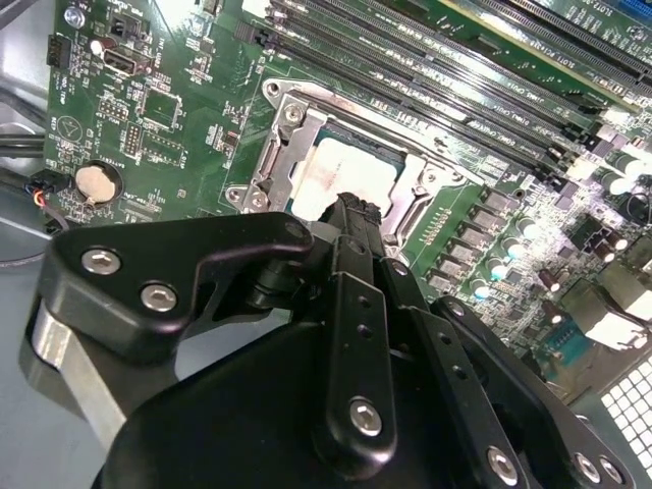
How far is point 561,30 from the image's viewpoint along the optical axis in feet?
0.494

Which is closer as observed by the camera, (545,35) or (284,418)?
(284,418)

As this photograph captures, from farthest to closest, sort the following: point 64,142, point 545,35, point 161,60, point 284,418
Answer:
point 64,142
point 161,60
point 545,35
point 284,418

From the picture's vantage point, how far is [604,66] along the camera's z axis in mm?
156

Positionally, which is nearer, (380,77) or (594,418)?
(380,77)

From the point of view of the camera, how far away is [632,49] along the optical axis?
161mm

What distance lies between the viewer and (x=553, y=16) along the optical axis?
14.9cm

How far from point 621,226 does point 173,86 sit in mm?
224

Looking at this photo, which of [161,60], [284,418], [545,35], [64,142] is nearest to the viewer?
[284,418]

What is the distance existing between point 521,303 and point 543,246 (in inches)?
1.47

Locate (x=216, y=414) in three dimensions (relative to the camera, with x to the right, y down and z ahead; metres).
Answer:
(-0.016, 0.026, 0.060)

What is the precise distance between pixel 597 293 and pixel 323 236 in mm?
162

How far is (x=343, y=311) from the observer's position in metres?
0.085

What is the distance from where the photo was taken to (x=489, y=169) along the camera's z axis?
0.621 feet

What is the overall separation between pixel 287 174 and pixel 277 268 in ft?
0.309

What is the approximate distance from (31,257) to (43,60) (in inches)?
3.75

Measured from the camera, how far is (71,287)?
0.212 ft

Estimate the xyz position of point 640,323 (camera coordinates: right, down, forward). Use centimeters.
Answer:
(15.3, 3.9, 19.4)

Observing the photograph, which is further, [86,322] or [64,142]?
[64,142]

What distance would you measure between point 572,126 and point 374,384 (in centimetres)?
16.0

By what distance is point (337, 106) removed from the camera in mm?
178

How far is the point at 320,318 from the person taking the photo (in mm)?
92

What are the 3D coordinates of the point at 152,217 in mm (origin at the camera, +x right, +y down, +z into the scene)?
(-92, -13, 215)
